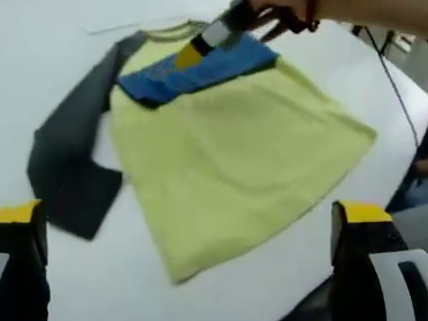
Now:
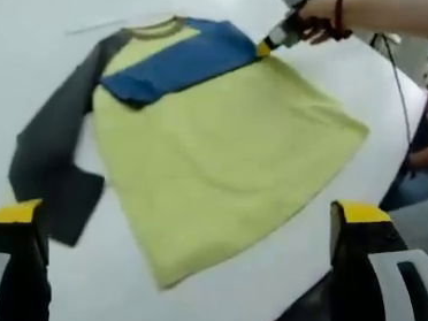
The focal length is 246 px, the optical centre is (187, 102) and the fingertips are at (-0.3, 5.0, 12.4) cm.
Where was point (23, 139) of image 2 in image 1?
[41, 135]
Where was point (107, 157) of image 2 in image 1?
[124, 154]
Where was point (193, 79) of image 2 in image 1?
[207, 82]
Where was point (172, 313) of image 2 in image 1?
[183, 308]
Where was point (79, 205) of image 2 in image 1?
[97, 200]
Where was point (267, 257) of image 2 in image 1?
[278, 253]
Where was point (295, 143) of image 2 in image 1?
[304, 145]
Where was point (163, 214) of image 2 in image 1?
[179, 210]
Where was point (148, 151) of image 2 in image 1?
[164, 149]
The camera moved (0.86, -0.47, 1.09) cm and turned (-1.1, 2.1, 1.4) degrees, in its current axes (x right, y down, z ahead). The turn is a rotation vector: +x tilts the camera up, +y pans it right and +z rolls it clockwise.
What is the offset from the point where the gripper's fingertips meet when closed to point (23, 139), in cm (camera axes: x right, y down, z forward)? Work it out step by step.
Same point in image 1: (41, 135)
Lens distortion: too large to triangulate
Depth ~ 26.6 cm
Right of the camera ~ -21.4 cm
Down from the camera ~ 4.8 cm
From the fingertips = (right, down, depth) - fingertips = (-21.4, 4.8, 26.6) - (-0.3, 5.0, 12.4) = (-21.1, -0.2, 14.2) cm
Between the fingers? no
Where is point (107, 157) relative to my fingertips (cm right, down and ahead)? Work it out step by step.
Same point in image 1: (124, 154)
Lens distortion: small
Without the rotation = (124, 154) rotated by (1.1, -2.1, -1.4) degrees = (116, 151)
Parallax in x = 116 - 107 = 9 px, too small to triangulate
Depth ~ 26.7 cm
Right of the camera ~ -9.2 cm
Down from the camera ~ 6.2 cm
From the fingertips = (right, down, depth) - fingertips = (-9.2, 6.2, 26.7) - (-0.3, 5.0, 12.4) = (-8.9, 1.2, 14.3) cm
Between the fingers? no
